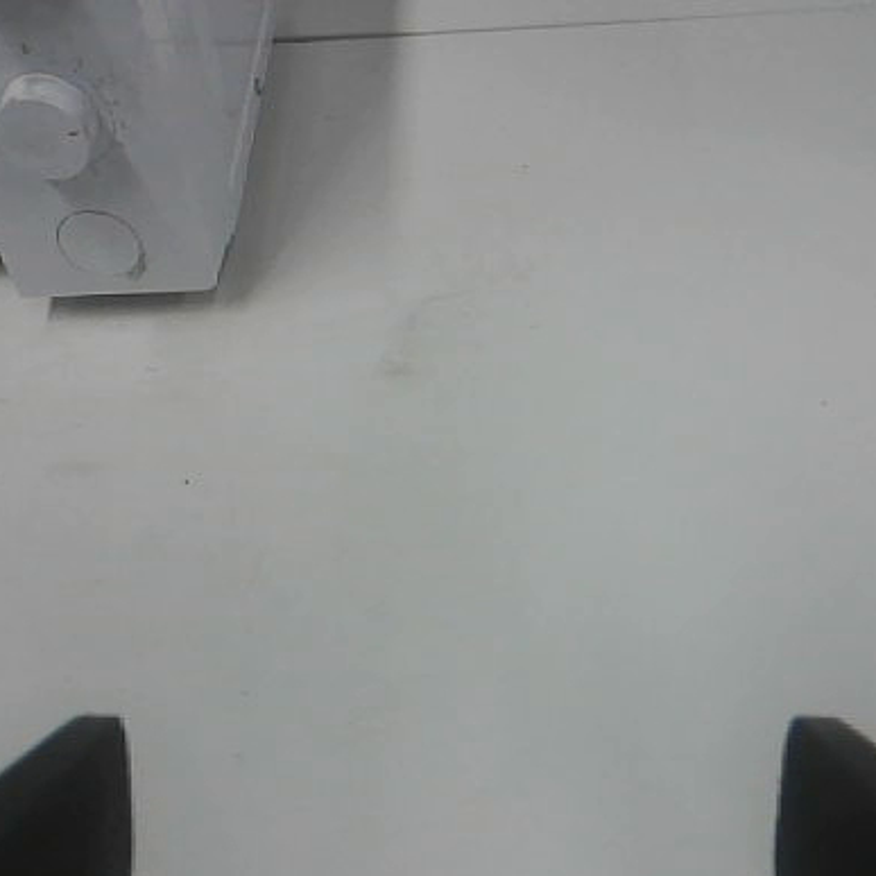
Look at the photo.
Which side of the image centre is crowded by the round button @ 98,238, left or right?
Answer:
left
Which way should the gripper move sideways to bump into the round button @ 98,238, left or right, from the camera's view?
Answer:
left
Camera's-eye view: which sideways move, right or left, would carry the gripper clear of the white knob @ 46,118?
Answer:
right
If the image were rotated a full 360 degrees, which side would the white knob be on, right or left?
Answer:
left
